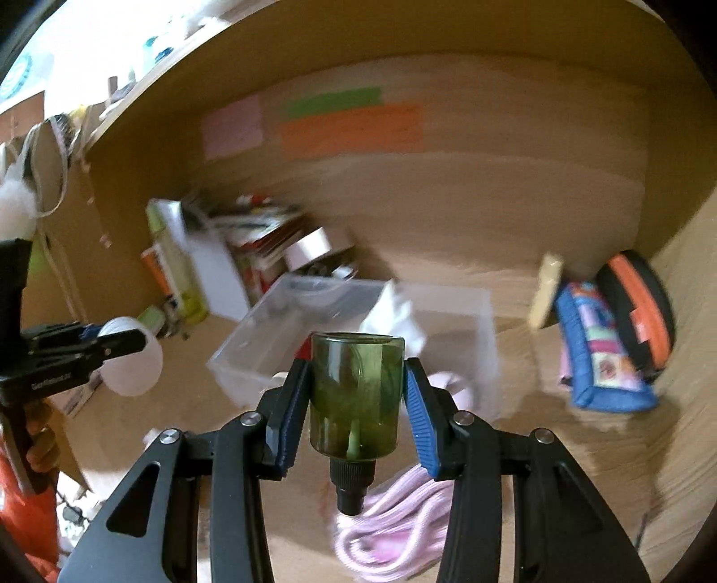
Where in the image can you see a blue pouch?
(601,345)

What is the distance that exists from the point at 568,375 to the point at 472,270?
19.8cm

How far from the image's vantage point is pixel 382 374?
0.097 m

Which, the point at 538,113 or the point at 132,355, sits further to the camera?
the point at 538,113

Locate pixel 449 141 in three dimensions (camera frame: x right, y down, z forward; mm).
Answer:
(115, -188, 281)

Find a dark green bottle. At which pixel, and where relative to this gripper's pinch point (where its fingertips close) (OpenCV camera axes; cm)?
[355, 397], offset (-0.1, -0.1, -3.6)

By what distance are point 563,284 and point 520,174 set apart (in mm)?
151

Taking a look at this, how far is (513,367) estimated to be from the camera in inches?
10.82

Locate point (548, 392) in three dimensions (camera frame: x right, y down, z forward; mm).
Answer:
(214, 104, 235)

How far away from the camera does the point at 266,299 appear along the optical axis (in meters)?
0.318

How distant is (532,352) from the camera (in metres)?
0.286

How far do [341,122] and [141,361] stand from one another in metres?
0.355

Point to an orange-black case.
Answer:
(641, 305)

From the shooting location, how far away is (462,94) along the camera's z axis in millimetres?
239

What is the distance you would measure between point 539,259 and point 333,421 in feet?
1.160

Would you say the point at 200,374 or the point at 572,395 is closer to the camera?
the point at 572,395

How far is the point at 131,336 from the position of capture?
16.2 centimetres

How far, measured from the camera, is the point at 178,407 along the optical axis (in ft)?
0.912

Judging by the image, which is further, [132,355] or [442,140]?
[442,140]

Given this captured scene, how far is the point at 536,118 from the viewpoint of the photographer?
217mm
